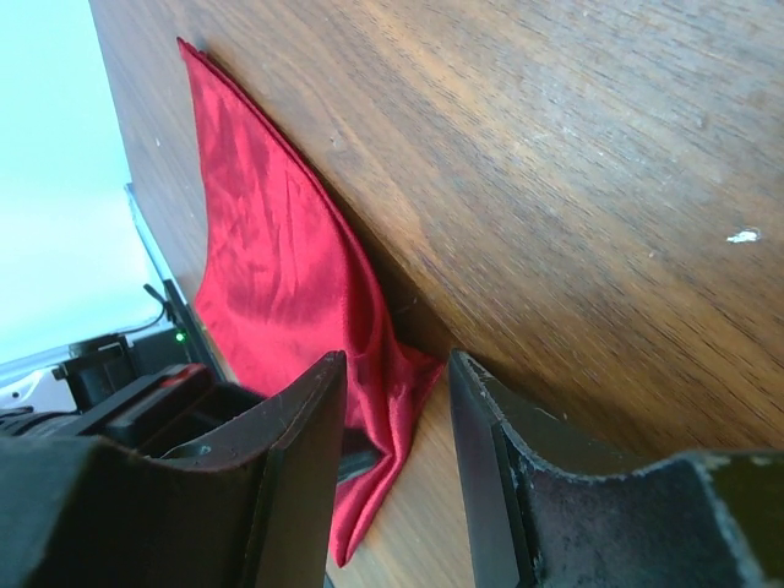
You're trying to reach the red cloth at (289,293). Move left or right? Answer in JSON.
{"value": "left"}
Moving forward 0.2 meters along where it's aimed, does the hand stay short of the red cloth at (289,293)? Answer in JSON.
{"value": false}
